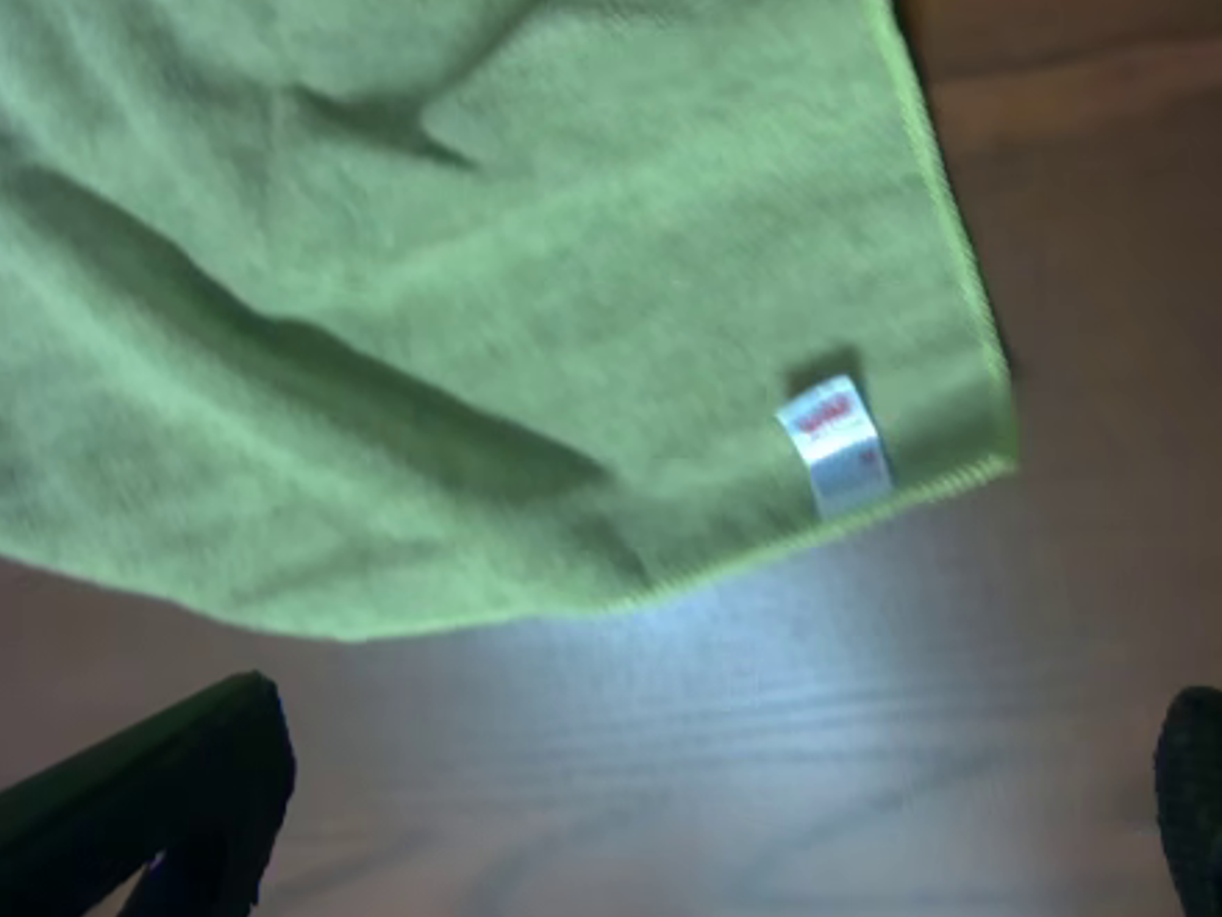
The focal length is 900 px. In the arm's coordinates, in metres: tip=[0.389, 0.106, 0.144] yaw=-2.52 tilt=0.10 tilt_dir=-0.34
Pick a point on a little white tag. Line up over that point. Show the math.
Little white tag: at (829, 426)
Where the gripper would land: (750, 357)
Error right in the image ~ 0.021 m
Error up in the image ~ -0.017 m
Image right, in the arm's axes = (cos(yaw), sin(yaw)) = (cos(-2.52), sin(-2.52)) = (-0.813, -0.582)
Image up, in the arm's axes = (-sin(yaw), cos(yaw)) = (0.582, -0.813)
Move = error right * image right + error up * image up = 0.021 * (-0.813, -0.582) + (-0.017) * (0.582, -0.813) = (-0.027, 0.002) m
New position = tip + move = (0.389, 0.106) + (-0.027, 0.002) = (0.362, 0.108) m
Length of the move = sqrt((-0.027)**2 + 0.002**2) = 0.027 m
Lined up before the move (within 0.02 m)? 0.027 >= 0.02, so no
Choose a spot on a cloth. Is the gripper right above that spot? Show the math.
Cloth: at (373, 229)
Where the gripper would land: (750, 357)
Error right in the image ~ -0.099 m
Error up in the image ~ 0.032 m
Image right, in the arm's axes = (cos(yaw), sin(yaw)) = (cos(-2.52), sin(-2.52)) = (-0.813, -0.582)
Image up, in the arm's axes = (-sin(yaw), cos(yaw)) = (0.582, -0.813)
Move = error right * image right + error up * image up = -0.099 * (-0.813, -0.582) + 0.032 * (0.582, -0.813) = (0.099, 0.032) m
New position = tip + move = (0.389, 0.106) + (0.099, 0.032) = (0.488, 0.138) m
Length of the move = sqrt(0.099**2 + 0.032**2) = 0.104 m
Lined up (within 0.02 m)? 0.104 >= 0.02, so no
